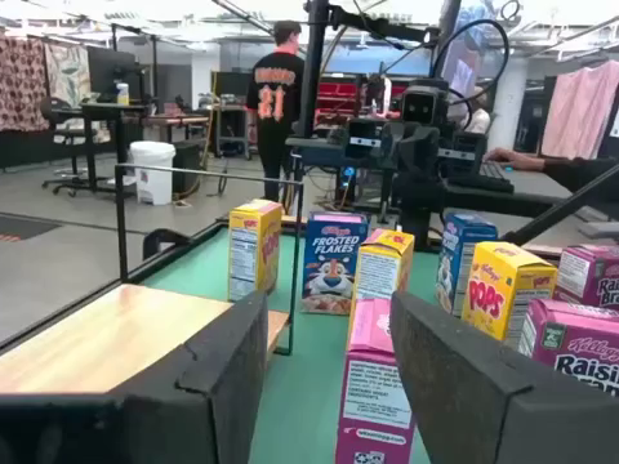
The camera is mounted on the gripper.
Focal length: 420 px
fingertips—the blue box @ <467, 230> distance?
43.6 centimeters.
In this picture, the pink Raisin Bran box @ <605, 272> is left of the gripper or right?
Right.
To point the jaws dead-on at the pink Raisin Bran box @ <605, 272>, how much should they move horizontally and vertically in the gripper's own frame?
29.8 centimeters to the right, 11.8 centimeters down.
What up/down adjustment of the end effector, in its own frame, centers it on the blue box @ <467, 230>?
10.8 centimeters down.
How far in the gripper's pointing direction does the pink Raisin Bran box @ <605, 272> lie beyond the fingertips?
27.6 centimeters.
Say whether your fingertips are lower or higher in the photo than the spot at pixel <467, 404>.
Higher.
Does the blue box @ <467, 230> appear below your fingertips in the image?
No.
